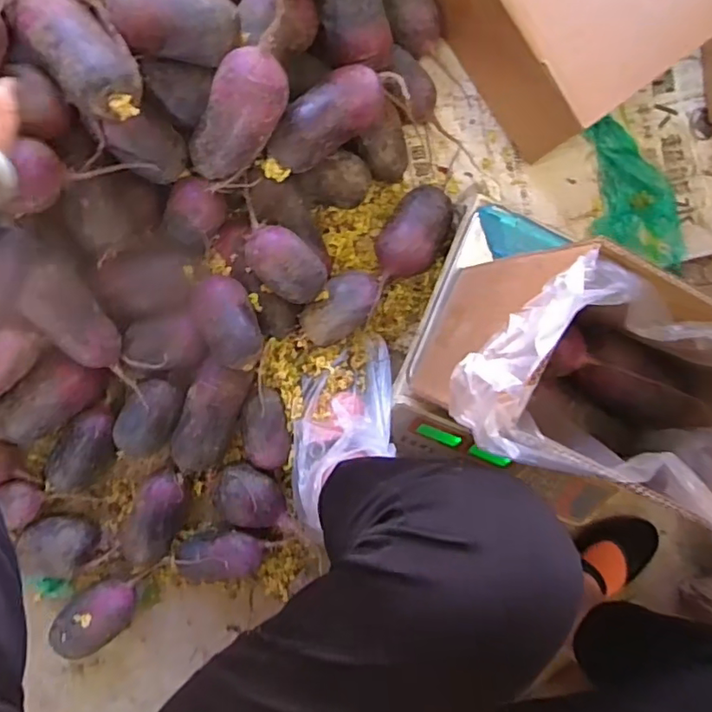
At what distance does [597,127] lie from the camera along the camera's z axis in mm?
716

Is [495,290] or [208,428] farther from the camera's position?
[208,428]

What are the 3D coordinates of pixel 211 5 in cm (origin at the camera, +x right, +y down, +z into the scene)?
(-13.0, -31.5, 50.6)

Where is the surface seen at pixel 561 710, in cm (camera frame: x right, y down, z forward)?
(17.0, 29.4, 46.5)

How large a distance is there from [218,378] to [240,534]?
186 mm

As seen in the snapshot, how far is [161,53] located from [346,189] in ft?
0.735

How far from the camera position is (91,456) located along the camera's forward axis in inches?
24.81

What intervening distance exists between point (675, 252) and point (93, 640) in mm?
856

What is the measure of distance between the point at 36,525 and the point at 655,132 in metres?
0.901

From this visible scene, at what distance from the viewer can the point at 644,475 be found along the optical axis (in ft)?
1.291

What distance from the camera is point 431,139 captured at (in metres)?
0.694

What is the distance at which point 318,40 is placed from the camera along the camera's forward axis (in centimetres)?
61.2

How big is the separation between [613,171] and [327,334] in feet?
1.407

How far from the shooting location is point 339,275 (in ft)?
2.149

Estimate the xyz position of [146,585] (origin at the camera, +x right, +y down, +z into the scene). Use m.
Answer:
(-0.259, 0.284, 0.696)

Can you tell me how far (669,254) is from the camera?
2.419 ft

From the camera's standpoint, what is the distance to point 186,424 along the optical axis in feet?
2.040

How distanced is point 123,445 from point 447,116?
0.543 meters

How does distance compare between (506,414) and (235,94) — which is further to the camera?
(235,94)

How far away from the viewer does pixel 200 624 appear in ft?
2.326

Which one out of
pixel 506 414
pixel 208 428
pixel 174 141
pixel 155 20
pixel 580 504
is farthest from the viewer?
pixel 580 504

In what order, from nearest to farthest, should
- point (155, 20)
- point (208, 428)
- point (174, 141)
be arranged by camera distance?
1. point (155, 20)
2. point (174, 141)
3. point (208, 428)

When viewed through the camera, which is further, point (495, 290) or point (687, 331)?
point (495, 290)
